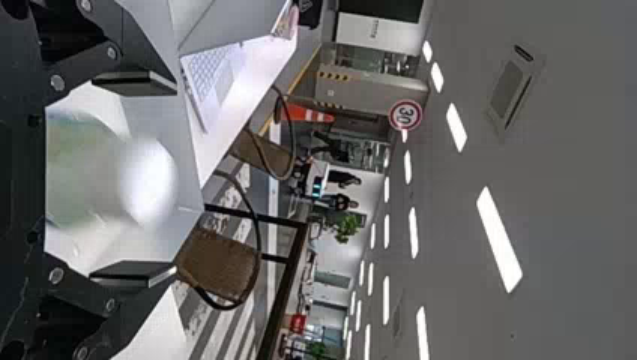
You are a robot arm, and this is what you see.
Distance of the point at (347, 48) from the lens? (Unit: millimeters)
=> Around 10393mm.
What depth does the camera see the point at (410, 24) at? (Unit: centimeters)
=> Roughly 990.6cm from the viewpoint.
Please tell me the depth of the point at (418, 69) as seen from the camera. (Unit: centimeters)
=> It's 1001.6cm away.
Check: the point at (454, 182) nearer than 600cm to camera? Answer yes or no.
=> Yes
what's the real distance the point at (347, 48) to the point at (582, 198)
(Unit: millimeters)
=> roughly 9275mm
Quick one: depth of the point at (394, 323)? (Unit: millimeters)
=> Maybe 6639mm.
